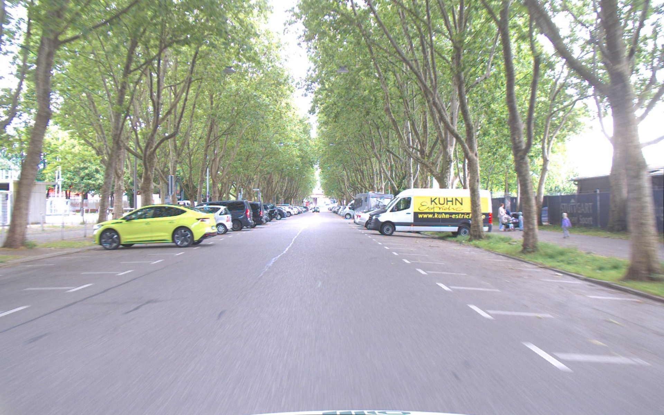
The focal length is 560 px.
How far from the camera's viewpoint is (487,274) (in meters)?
13.6

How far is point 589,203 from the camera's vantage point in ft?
108

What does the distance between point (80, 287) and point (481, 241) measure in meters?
18.5

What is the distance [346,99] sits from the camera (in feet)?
141

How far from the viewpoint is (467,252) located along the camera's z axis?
67.7 feet

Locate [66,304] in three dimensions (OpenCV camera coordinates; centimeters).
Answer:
(-443, 156, 915)

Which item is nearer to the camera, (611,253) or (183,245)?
(611,253)

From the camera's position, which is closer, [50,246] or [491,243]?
[50,246]

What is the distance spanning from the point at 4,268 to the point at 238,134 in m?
46.1

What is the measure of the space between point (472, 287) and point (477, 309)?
247 centimetres

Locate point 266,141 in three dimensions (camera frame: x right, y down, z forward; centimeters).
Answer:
(-928, -785, 7336)

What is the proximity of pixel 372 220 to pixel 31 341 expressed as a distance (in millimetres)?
25413

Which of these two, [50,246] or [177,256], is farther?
[50,246]

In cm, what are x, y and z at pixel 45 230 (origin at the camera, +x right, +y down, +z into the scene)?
(-1743, 149, 3333)

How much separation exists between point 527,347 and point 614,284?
795 centimetres

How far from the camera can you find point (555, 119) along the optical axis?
41.7 metres

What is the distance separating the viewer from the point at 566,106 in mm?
37779

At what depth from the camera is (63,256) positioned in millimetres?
18898

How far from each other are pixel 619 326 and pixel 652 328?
0.46 metres

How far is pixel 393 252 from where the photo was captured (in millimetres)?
18343

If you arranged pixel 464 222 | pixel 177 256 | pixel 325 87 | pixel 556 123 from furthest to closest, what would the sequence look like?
1. pixel 325 87
2. pixel 556 123
3. pixel 464 222
4. pixel 177 256

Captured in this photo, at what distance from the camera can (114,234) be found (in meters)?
21.1

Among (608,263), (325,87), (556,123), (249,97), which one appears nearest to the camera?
(608,263)
